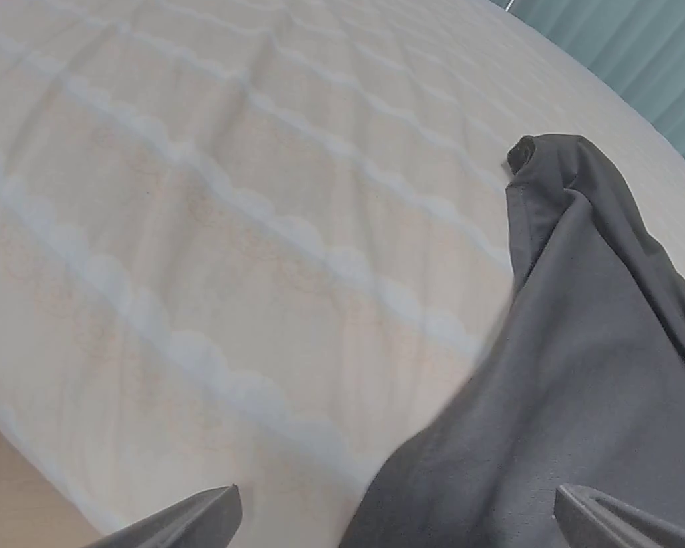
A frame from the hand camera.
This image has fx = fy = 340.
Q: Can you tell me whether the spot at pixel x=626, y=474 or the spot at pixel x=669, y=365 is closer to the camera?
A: The spot at pixel x=626, y=474.
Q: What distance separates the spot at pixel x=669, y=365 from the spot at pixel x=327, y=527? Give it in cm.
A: About 27 centimetres.
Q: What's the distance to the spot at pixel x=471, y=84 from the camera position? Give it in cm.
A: About 35 centimetres.
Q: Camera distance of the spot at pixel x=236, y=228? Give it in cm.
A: About 16 centimetres.
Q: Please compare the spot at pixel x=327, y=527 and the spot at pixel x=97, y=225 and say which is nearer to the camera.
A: The spot at pixel x=327, y=527.
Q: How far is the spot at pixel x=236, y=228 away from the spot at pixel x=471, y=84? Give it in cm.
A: About 33 centimetres.
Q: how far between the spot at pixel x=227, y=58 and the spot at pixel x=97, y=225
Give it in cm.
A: About 17 centimetres.
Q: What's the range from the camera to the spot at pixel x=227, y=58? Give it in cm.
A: About 24 centimetres.
